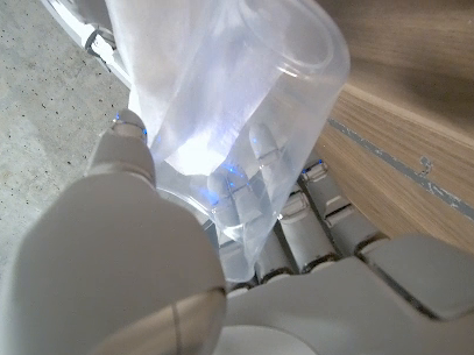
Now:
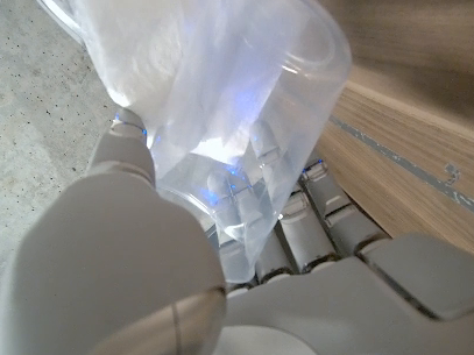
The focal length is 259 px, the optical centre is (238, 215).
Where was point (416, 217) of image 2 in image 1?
[398, 209]
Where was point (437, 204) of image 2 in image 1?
[415, 195]
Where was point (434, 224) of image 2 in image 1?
[414, 215]
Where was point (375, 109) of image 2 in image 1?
[358, 106]
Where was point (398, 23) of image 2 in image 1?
[374, 25]
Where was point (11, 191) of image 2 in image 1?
[5, 184]
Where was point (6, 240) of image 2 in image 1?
[0, 233]
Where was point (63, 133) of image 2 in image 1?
[58, 126]
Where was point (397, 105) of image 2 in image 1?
[377, 101]
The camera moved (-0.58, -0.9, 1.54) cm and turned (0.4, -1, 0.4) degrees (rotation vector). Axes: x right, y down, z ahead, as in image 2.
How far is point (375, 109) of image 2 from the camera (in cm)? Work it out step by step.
Same point in image 1: (358, 106)
Lens distortion: small, but non-square pixels can throw off triangulation
Estimated depth ≈ 28.1 cm
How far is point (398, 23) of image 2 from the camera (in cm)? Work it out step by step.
Same point in image 1: (374, 25)
Lens distortion: small, but non-square pixels can throw off triangulation
Estimated depth ≈ 18.2 cm
